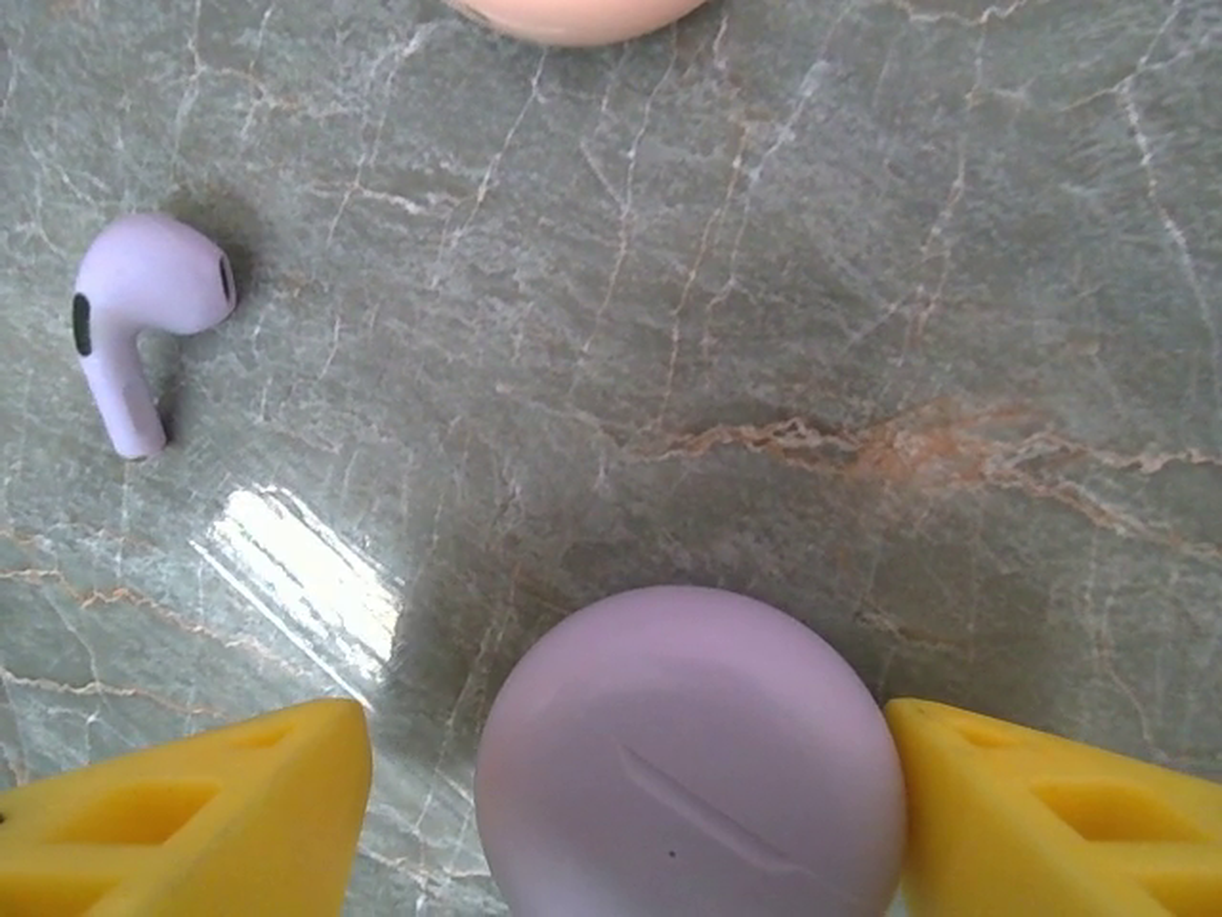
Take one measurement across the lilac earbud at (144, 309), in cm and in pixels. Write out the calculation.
Actual span ≈ 2.6 cm
Endpoints: (96, 404), (188, 225)
Apparent span = sqrt((188 - 96)^2 + (404 - 225)^2) = 201 px
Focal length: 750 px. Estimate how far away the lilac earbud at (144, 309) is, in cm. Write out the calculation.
Distance from the camera = focal length * actual span / apparent span = 750 * 2.6 / 201 = 9.7 cm
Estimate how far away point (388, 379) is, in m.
0.099
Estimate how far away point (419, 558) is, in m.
0.101
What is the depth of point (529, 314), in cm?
9.4
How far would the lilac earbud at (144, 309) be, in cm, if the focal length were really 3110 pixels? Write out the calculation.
Distance from the camera = focal length * actual span / apparent span = 3110 * 2.6 / 201 = 40.2 cm
